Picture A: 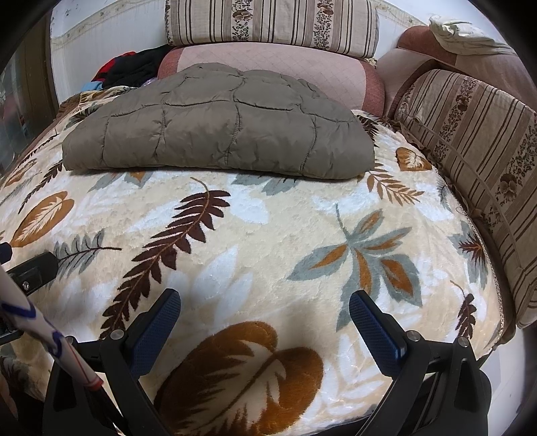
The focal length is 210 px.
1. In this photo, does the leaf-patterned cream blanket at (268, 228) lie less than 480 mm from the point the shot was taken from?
yes
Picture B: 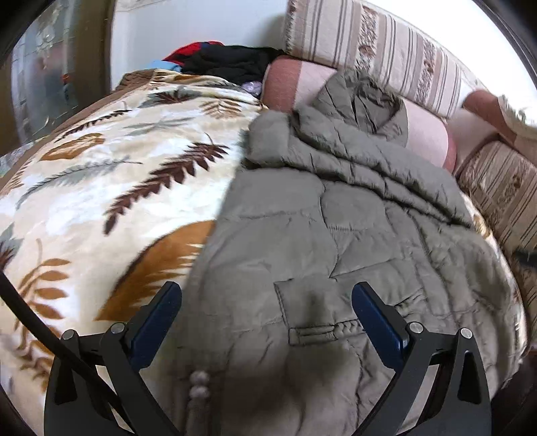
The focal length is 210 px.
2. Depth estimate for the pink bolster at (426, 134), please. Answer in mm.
It's 527 mm away.
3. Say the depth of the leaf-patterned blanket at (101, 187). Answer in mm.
About 198 mm.
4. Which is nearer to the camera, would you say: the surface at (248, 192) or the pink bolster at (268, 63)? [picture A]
The nearer one is the surface at (248, 192).
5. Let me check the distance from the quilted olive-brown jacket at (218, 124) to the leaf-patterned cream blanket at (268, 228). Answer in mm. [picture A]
That's roughly 140 mm.
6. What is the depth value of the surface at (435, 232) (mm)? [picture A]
That's 236 mm.
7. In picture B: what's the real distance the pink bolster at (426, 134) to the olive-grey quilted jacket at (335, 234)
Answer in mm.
701 mm
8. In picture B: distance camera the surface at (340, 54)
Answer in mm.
Its depth is about 460 mm.
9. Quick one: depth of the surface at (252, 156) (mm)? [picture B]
The camera is 246 mm from the surface at (252, 156).
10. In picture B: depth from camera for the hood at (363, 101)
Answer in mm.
I'd estimate 471 mm.
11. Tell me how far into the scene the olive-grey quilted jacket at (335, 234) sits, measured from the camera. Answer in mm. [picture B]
Approximately 184 mm.
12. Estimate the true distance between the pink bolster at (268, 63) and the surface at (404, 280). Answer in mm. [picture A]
That's roughly 661 mm.
